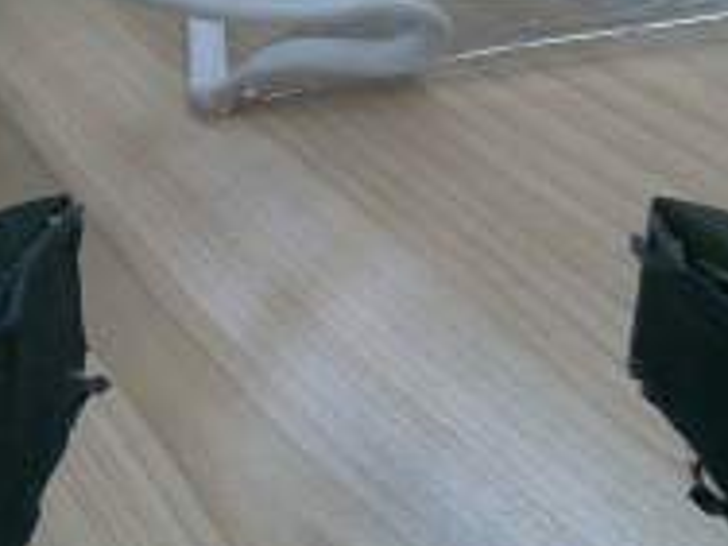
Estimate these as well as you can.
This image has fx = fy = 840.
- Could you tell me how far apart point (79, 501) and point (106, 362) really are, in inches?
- 1.2 inches
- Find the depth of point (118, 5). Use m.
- 0.244 metres
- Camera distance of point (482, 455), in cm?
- 16.1 centimetres
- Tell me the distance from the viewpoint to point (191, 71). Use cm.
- 21.8 centimetres
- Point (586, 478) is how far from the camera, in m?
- 0.158 metres
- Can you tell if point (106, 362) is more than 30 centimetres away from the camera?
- Nope
